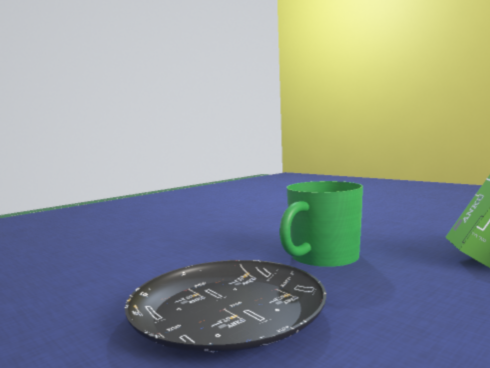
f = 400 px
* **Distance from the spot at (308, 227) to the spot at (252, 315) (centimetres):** 13.1 centimetres
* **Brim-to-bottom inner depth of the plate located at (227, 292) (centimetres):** 1.3 centimetres
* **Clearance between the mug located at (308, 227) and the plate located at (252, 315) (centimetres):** 1.6 centimetres
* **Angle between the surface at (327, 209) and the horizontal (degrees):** 88 degrees
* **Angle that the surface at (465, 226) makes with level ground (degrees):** 58 degrees
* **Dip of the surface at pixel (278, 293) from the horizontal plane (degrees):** 0 degrees
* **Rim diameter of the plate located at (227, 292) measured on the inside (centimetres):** 14.7 centimetres
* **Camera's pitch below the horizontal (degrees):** 8 degrees
